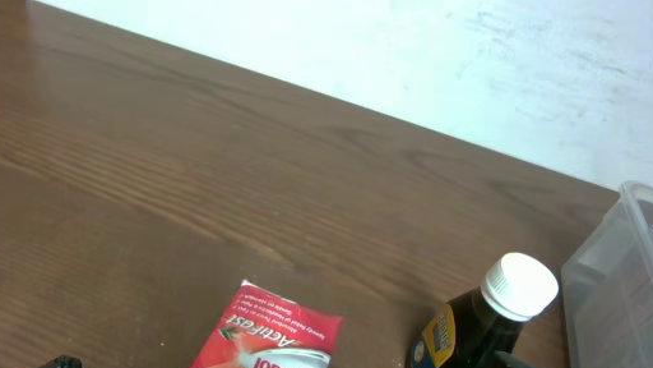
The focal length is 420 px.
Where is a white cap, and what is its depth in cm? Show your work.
Location: (520, 286)
Opposite edges: (495, 263), (541, 309)
Span in pixels = sqrt((541 - 495)^2 + (309 - 263)^2) = 65 px
Actual span ≈ 3.0 cm
Distance from the camera = focal length * actual span / span in pixels = 420 * 3.0 / 65 = 19.4 cm
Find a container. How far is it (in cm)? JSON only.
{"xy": [620, 272], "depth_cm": 30.0}
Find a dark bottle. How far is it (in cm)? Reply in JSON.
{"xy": [476, 329], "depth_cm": 22.1}
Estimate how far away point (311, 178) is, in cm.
43.2
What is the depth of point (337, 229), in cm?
38.0
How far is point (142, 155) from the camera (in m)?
0.399
